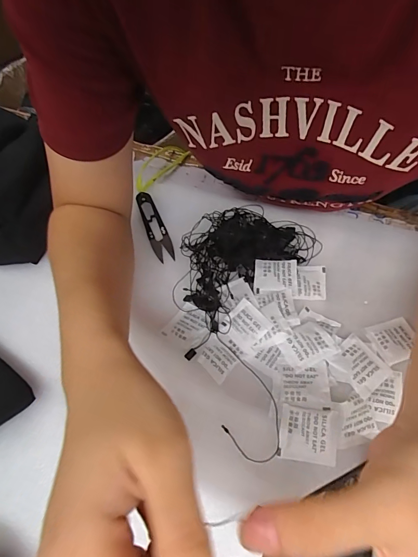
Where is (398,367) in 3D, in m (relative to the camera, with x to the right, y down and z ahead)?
(0.158, 0.074, 0.296)

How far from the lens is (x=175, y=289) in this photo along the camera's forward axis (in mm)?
353

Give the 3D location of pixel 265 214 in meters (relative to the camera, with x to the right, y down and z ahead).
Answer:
(0.066, -0.073, 0.409)

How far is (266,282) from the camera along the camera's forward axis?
0.350m

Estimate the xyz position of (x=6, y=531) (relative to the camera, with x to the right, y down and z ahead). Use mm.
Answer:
(-145, 181, 254)

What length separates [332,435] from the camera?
0.266m

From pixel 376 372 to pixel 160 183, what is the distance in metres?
0.329

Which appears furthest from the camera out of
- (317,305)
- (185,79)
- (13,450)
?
(317,305)

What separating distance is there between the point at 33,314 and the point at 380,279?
35.3cm

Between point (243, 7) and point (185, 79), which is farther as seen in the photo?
point (185, 79)

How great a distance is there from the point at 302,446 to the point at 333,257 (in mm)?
190

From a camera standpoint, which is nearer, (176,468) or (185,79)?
(176,468)

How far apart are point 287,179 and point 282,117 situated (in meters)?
0.047

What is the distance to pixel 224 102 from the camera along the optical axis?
0.251 m

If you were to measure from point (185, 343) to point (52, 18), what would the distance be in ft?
0.830

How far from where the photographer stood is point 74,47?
23.1 cm

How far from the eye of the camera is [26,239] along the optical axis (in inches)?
14.71

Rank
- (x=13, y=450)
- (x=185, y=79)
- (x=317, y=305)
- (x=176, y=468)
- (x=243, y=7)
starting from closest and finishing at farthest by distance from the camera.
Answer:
(x=176, y=468), (x=243, y=7), (x=185, y=79), (x=13, y=450), (x=317, y=305)

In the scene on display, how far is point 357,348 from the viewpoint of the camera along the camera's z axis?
301 mm

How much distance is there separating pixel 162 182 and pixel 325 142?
9.61 inches

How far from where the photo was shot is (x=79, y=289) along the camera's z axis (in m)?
0.232

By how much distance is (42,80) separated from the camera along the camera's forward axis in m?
0.258

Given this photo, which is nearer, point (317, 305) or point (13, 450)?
point (13, 450)
